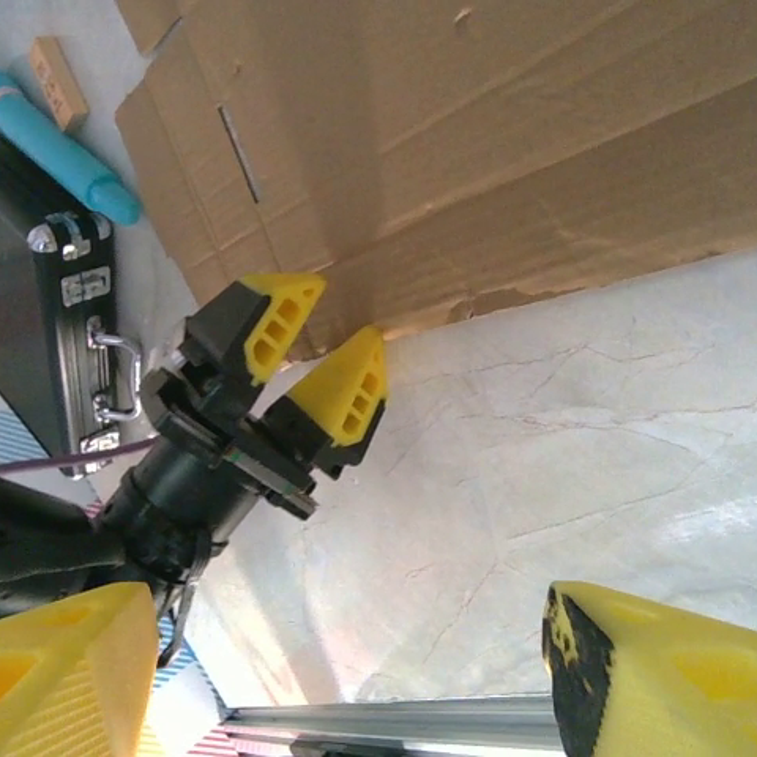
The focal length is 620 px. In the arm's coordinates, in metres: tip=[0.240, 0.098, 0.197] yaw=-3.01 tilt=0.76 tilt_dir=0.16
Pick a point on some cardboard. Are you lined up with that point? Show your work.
Cardboard: pixel (459, 158)
Where the gripper would land if lowered straight down: (717, 296)
Error right in the image ≈ -0.107 m
Error up in the image ≈ 0.036 m
Image right, in the arm's axes = (cos(yaw), sin(yaw)) = (cos(-3.01), sin(-3.01)) = (-0.991, -0.131)
Image up, in the arm's axes = (-sin(yaw), cos(yaw)) = (0.131, -0.991)
Move = error right × image right + error up × image up = -0.107 × (-0.991, -0.131) + 0.036 × (0.131, -0.991) = (0.111, -0.022) m
Target = tip + move = (0.240, 0.098) + (0.111, -0.022) = (0.351, 0.076) m
Length of the move = √(0.111² + (-0.022)²) = 0.113 m
Lined up (within 0.02 m)? 0.113 ≥ 0.02, so no
